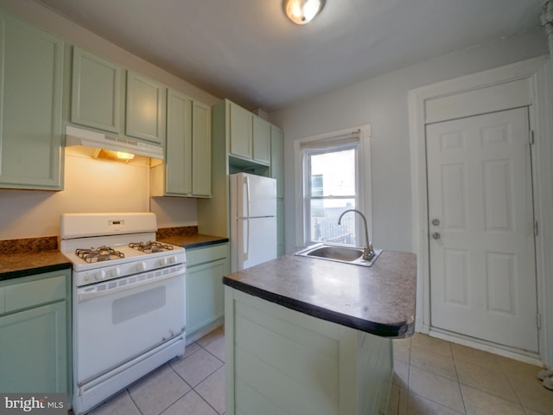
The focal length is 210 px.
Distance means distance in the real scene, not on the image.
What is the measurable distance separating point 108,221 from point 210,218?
94 centimetres

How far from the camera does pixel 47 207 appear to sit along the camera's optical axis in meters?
1.60

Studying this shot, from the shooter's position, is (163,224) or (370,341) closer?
(370,341)

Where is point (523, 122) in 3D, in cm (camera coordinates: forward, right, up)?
(171, 204, 71)

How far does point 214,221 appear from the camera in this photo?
7.80 feet

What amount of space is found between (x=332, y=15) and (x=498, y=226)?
2239mm

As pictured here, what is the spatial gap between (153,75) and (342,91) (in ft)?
7.12

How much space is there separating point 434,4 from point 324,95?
1341 mm

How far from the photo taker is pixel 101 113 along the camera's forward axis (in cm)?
163

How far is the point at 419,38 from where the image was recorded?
1810 millimetres

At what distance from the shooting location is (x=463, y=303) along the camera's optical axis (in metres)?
1.93

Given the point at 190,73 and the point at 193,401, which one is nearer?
the point at 193,401

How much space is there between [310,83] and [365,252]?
2.12m

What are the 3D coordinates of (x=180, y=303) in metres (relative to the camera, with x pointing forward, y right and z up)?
(1.71, -0.80, -0.80)

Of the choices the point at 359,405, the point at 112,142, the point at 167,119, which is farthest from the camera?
the point at 167,119

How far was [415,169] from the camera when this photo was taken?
6.97 feet

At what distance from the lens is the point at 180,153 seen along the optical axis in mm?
2131

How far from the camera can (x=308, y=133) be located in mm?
2889

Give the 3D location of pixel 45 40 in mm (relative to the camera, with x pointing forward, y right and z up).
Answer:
(1387, -1551, 1122)

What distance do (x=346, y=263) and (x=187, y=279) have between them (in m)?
1.42

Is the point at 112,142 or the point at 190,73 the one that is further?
the point at 190,73

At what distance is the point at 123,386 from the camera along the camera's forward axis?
139 cm

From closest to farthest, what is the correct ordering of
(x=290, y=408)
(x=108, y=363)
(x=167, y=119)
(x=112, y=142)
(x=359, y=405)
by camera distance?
(x=359, y=405)
(x=290, y=408)
(x=108, y=363)
(x=112, y=142)
(x=167, y=119)
